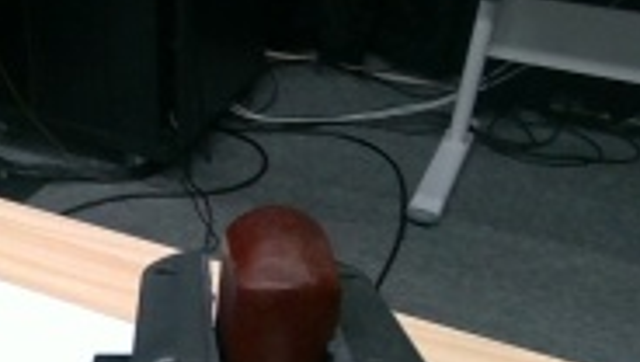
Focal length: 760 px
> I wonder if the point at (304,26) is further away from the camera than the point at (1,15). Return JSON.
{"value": true}
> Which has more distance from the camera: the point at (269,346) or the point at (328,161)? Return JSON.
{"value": "point at (328,161)"}
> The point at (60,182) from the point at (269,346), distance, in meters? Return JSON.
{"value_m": 1.69}
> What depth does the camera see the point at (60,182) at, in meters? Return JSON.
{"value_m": 1.67}
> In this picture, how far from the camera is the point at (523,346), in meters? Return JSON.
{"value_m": 1.45}
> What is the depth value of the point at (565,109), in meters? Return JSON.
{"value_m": 2.30}
